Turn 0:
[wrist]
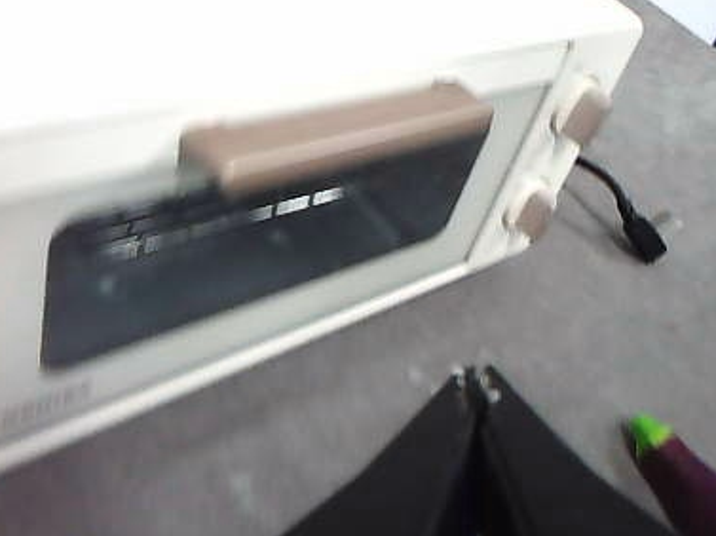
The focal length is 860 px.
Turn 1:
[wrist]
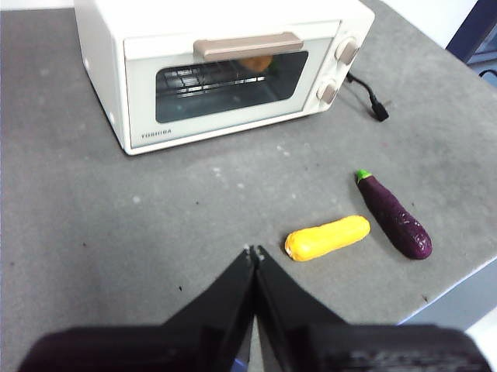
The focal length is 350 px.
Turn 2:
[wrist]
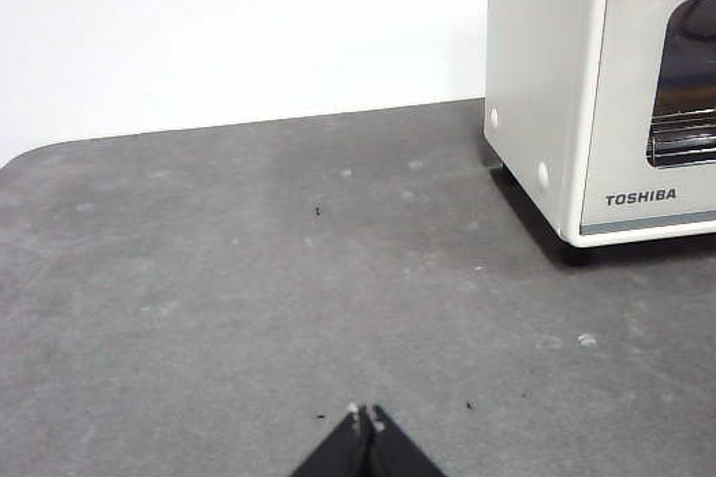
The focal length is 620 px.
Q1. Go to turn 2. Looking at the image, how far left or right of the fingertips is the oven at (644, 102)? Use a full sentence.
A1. To line the gripper up with the oven at (644, 102), it needs to move 0.146 metres right.

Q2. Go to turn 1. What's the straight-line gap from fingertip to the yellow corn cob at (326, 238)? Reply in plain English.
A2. Distance from the fingertips to the yellow corn cob at (326, 238): 0.344 metres.

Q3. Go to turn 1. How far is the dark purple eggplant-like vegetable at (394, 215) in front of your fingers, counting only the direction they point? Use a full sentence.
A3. The gripper's remaining advance to be level with the dark purple eggplant-like vegetable at (394, 215) is 0.361 metres.

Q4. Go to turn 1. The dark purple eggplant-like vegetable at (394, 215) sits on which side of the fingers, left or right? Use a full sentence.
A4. The dark purple eggplant-like vegetable at (394, 215) lies to the gripper's right.

